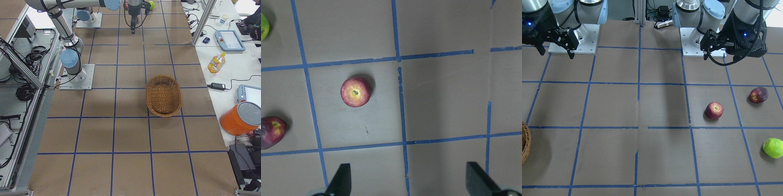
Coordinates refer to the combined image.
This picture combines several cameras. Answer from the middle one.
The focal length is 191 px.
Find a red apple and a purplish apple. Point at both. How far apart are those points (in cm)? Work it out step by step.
Red apple: pixel (356, 91), depth: about 45.6 cm
Purplish apple: pixel (271, 132), depth: about 47.2 cm
Offset across the image: about 23.6 cm
Depth offset = 47.2 - 45.6 = 1.6 cm
Distance = sqrt(offset across the image^2 + depth offset^2) = sqrt(23.6^2 + 1.6^2) = 23.7 cm
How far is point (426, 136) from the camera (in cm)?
55.6
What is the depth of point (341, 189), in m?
0.117
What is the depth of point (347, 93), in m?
0.454
